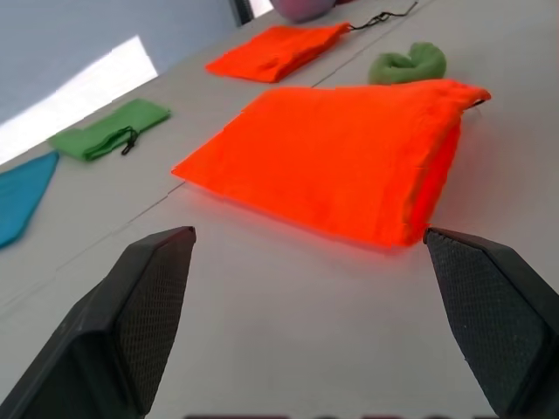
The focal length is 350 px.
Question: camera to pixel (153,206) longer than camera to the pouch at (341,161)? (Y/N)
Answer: Y

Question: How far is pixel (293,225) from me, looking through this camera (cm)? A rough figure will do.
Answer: 22 centimeters

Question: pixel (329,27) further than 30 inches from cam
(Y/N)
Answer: N

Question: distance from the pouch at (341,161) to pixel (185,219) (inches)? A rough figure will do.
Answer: 5 inches

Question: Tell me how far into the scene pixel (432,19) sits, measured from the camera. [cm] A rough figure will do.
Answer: 41 centimeters

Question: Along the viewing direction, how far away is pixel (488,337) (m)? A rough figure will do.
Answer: 0.07 meters

